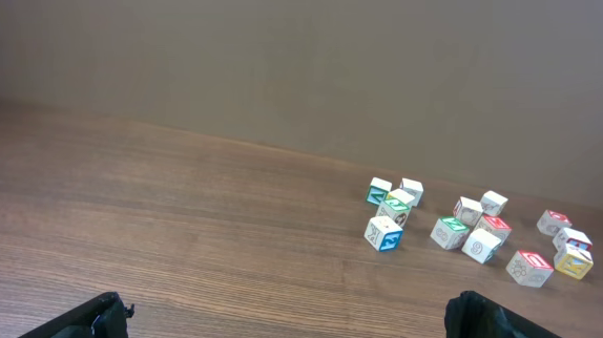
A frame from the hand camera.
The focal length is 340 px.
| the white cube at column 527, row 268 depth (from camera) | 40.1 cm |
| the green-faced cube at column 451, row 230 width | 4.1 cm |
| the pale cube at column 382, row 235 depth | 40.2 cm |
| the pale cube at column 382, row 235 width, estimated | 4.7 cm |
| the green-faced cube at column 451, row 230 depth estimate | 43.6 cm |
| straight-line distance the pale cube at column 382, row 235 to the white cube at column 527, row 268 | 17.7 cm |
